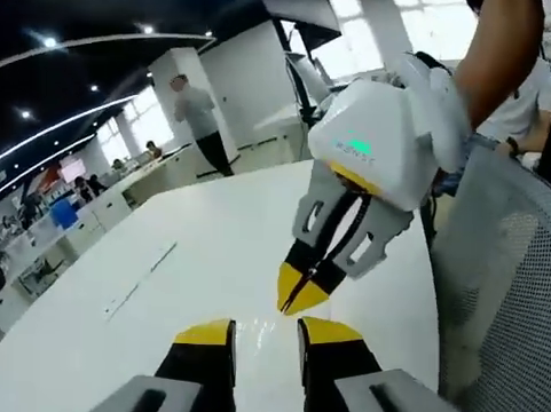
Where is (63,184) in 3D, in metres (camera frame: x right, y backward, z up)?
(-5.056, -4.143, 0.517)

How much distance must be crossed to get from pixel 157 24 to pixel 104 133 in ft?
12.239

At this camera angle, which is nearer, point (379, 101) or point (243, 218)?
point (379, 101)

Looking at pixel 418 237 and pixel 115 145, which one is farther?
pixel 115 145

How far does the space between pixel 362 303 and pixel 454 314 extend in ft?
0.410

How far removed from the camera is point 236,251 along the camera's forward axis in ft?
1.634

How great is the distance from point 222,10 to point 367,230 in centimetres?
464.6

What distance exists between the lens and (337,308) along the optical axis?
11.54 inches

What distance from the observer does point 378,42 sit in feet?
11.304

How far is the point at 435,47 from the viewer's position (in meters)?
3.004

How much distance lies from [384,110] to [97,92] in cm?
549.9

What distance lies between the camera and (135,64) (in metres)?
3.512

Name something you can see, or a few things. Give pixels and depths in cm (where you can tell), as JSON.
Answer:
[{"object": "clear bag", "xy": [262, 326]}, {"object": "white table", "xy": [176, 309], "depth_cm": 38.2}, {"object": "white mesh chair", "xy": [532, 321]}]

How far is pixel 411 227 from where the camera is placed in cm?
37.3

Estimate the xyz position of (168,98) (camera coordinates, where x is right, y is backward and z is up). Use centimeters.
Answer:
(-197.9, -392.9, 202.2)

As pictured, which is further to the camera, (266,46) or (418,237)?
(266,46)

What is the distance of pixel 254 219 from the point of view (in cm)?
59.6

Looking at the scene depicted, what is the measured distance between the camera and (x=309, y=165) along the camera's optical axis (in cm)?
81.4
